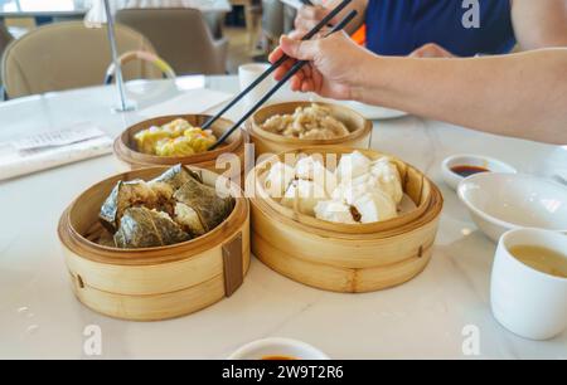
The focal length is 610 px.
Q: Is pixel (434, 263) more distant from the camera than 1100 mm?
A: No.
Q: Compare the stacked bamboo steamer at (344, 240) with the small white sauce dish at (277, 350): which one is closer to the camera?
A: small white sauce dish
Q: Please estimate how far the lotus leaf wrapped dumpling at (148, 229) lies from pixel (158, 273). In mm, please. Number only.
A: 41
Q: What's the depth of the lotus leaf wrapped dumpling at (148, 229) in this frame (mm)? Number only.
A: 491
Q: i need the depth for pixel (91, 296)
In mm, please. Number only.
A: 490
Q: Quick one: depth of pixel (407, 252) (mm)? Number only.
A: 518
